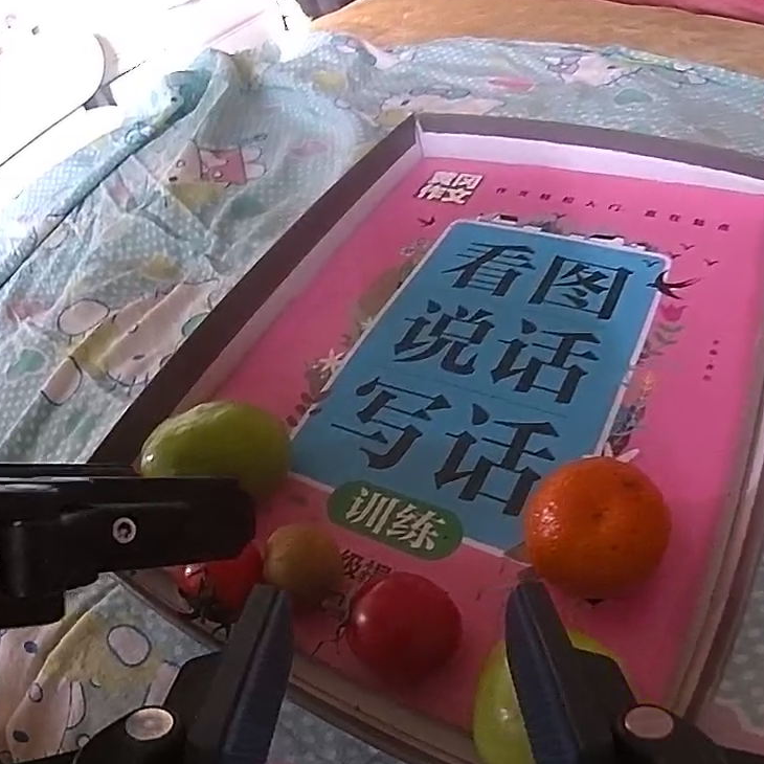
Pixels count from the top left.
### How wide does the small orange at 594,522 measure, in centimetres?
That'd be about 4.2 cm.

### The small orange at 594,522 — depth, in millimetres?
Somewhere near 168 mm.

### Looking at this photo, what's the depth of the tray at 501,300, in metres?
The tray at 501,300 sits about 0.276 m away.

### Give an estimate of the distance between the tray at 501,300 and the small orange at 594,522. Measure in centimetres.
Roughly 13.7 cm.

